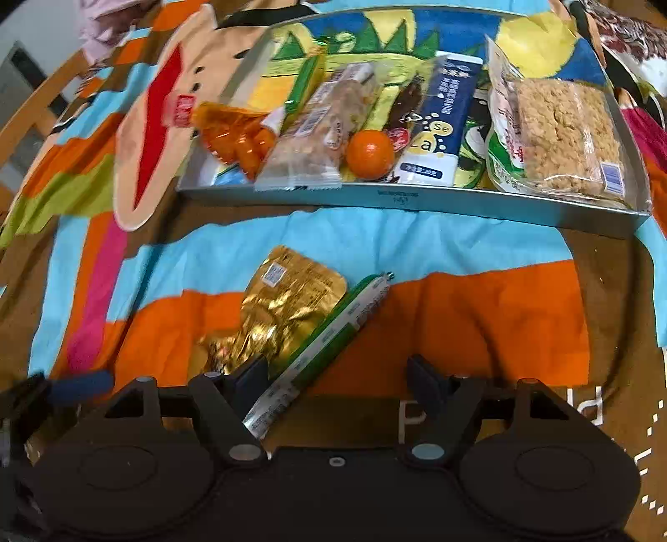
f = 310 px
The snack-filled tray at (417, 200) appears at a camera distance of 178 mm.
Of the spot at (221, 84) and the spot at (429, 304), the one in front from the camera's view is the spot at (429, 304).
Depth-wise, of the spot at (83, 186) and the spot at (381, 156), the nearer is the spot at (381, 156).
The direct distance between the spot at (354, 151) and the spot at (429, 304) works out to 103 mm.
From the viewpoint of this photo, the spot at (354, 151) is 182 mm away.
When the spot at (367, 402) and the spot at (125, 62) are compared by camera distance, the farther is the spot at (125, 62).
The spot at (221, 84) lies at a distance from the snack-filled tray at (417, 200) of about 252 mm.
